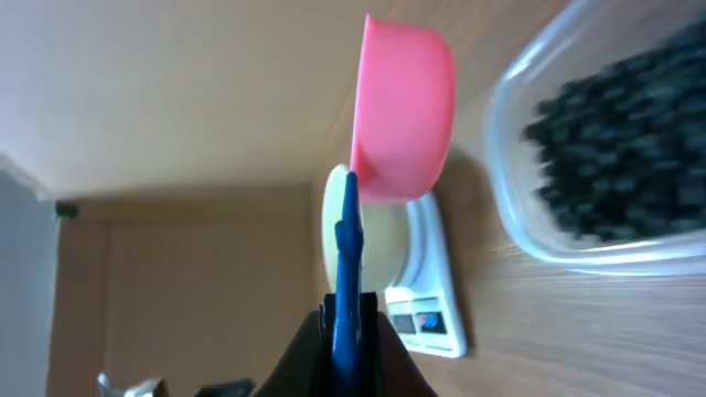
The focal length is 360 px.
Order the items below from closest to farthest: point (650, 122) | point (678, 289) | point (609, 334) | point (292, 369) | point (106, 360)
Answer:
point (292, 369) → point (650, 122) → point (678, 289) → point (609, 334) → point (106, 360)

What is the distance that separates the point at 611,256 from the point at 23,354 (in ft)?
4.47

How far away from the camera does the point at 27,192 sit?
101.2 cm

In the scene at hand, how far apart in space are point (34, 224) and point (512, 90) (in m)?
1.31

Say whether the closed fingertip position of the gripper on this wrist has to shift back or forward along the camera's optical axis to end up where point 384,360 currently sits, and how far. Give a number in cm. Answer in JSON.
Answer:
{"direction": "back", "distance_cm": 2.8}

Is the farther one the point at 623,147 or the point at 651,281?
the point at 651,281

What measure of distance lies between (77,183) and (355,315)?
4.109ft

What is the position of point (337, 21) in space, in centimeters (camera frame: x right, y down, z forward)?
(-1.9, -27.2, 55.0)

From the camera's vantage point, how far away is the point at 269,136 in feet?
2.89

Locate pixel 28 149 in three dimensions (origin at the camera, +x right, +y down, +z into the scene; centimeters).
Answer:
(-75.2, -11.3, 82.9)

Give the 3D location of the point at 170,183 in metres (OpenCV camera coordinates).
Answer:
(-0.557, -0.044, 1.109)

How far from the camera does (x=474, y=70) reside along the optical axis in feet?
1.13

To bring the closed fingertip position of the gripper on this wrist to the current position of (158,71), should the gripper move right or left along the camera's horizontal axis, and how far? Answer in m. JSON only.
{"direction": "left", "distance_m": 0.333}

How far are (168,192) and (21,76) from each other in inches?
23.86

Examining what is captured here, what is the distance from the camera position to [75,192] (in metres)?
1.10

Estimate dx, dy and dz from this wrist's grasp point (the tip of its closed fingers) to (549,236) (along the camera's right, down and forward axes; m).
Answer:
(0.106, -0.014, 0.093)

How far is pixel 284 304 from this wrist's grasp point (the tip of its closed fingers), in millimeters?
1112

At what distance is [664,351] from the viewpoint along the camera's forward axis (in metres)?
0.19

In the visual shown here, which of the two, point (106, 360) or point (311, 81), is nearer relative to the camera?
point (311, 81)

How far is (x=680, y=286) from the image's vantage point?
0.612 feet

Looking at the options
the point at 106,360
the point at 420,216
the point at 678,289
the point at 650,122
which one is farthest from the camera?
the point at 106,360

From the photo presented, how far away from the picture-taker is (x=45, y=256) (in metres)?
1.06

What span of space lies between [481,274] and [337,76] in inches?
18.97

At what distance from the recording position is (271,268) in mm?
1165

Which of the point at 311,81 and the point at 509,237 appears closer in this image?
the point at 509,237

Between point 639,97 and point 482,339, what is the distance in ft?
0.84

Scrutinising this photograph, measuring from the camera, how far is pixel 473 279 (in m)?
0.35
